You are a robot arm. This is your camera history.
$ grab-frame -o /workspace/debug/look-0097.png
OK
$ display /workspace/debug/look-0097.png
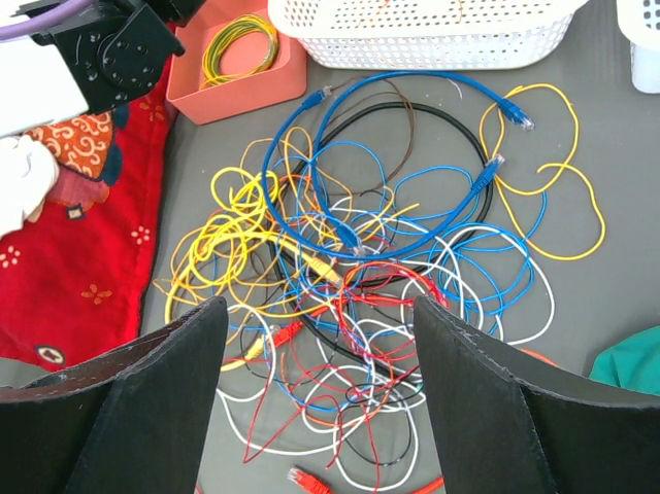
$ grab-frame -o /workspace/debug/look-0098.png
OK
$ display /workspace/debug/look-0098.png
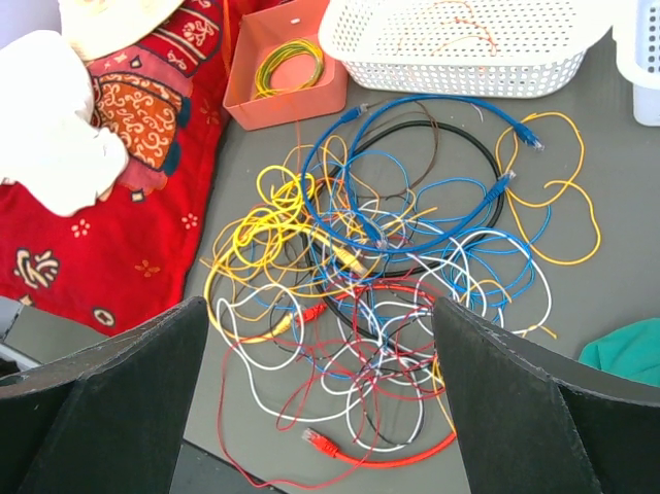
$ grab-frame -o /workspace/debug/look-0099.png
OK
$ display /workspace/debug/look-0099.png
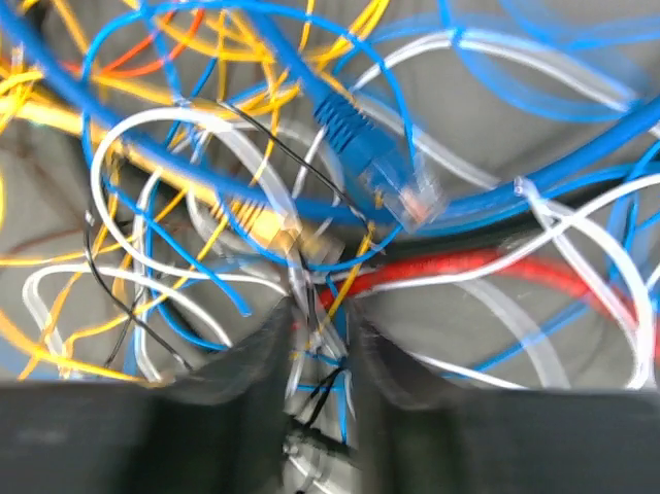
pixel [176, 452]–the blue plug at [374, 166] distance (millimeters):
89
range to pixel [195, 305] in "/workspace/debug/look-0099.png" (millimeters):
145
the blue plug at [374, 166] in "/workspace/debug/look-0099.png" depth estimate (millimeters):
108
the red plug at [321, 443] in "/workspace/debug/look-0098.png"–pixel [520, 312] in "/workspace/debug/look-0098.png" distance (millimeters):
247
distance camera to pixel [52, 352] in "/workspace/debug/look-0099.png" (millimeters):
175
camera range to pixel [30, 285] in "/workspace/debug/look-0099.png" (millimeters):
168
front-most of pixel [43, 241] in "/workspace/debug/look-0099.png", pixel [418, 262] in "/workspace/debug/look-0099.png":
pixel [418, 262] in "/workspace/debug/look-0099.png"
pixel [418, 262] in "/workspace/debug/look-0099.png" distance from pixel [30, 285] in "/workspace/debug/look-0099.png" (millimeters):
159
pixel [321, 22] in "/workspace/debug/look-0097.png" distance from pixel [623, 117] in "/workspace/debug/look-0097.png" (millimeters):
386
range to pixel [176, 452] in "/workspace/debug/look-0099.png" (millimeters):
31
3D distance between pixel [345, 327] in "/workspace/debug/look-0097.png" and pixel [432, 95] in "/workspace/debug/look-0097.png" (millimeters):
286
